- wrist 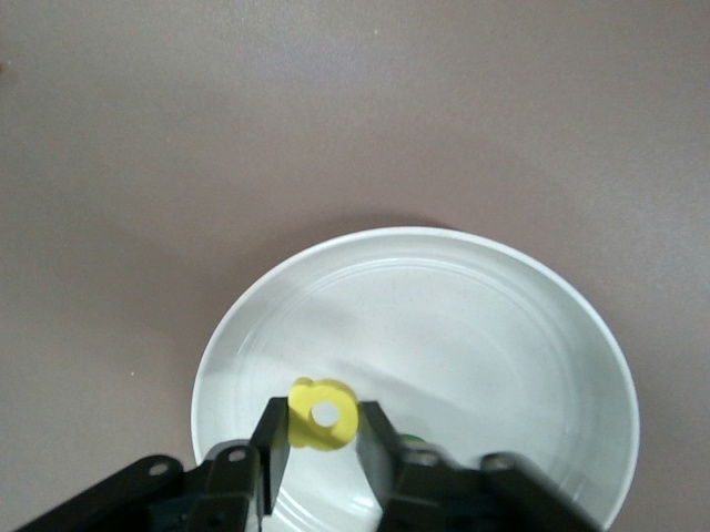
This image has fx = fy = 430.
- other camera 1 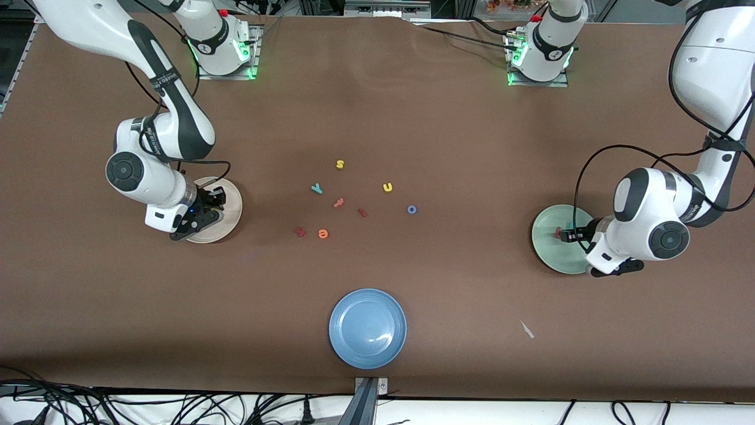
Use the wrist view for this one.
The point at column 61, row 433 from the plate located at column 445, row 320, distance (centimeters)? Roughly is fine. In the real scene, the point at column 61, row 433 and the plate located at column 445, row 320 are separated by 22 centimeters, point to point.
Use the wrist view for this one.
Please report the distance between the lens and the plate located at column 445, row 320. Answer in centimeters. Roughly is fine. Measured from the camera, the plate located at column 445, row 320 is 20 centimeters away.
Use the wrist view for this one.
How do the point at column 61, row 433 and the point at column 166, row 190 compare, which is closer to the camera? In the comparison between the point at column 61, row 433 and the point at column 166, row 190, the closer to the camera is the point at column 166, row 190.
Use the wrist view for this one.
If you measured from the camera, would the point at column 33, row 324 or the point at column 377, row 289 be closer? Comparing the point at column 33, row 324 and the point at column 377, row 289, the smaller distance from the camera belongs to the point at column 377, row 289.
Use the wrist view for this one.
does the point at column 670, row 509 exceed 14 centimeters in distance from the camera yes
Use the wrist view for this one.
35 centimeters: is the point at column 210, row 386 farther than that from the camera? no
